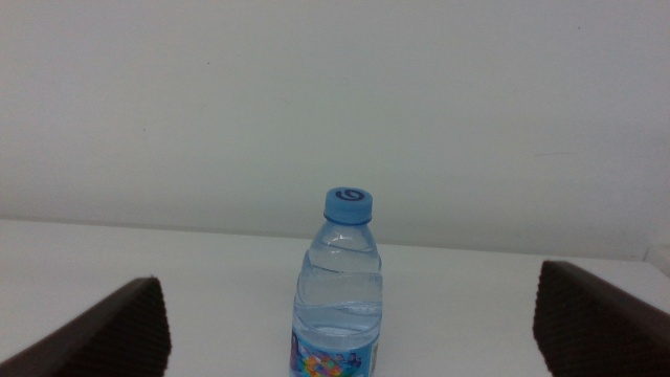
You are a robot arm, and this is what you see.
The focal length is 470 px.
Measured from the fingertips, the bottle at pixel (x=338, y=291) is 234 millimeters away.
